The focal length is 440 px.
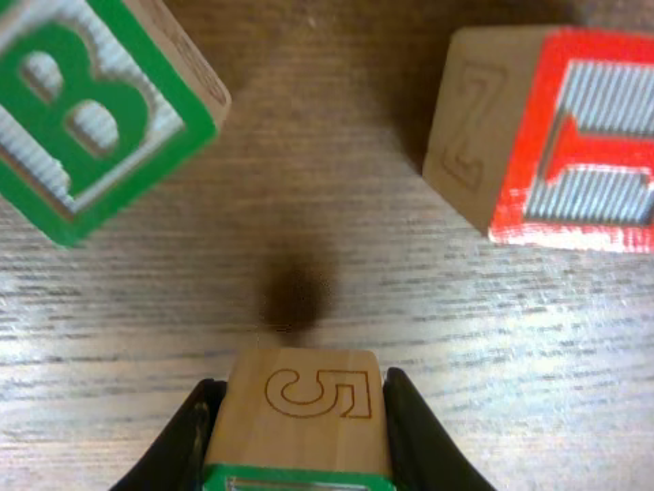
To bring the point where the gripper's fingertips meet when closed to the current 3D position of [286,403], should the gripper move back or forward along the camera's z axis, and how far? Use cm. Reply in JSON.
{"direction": "back", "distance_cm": 1.7}

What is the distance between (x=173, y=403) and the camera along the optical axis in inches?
4.48

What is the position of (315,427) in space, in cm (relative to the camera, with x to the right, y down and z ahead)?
(-0.2, 3.0, 7.4)

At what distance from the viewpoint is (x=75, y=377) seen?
106 mm

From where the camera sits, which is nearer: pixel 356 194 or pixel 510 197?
pixel 510 197

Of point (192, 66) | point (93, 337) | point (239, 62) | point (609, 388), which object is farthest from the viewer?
point (609, 388)

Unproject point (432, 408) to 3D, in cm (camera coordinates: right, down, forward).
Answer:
(2.9, 4.5, 12.5)

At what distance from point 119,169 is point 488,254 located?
0.082m

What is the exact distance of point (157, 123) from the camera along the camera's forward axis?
56mm

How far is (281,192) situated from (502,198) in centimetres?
4.4

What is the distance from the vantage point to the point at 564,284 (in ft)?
0.368

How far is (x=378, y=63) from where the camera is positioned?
8.4cm

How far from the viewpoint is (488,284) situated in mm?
109

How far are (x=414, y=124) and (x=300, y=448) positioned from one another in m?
0.064

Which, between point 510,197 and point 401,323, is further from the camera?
point 401,323

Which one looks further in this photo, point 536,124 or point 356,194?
point 356,194

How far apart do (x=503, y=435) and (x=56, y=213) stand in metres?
0.132

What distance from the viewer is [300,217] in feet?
0.314

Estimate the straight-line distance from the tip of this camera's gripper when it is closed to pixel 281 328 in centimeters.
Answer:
1.9

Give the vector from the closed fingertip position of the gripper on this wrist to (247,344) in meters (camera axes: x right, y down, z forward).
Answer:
(-0.011, -0.009, 0.014)

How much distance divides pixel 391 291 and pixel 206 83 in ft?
0.210

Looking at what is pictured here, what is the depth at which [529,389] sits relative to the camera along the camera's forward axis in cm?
12.7

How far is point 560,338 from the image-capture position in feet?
0.393

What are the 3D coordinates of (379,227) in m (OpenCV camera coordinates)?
(0.011, -0.004, 0.099)

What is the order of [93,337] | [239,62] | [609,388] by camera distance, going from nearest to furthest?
[239,62] → [93,337] → [609,388]

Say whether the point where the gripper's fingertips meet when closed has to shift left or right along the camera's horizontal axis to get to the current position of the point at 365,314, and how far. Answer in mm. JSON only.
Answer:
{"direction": "right", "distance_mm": 18}
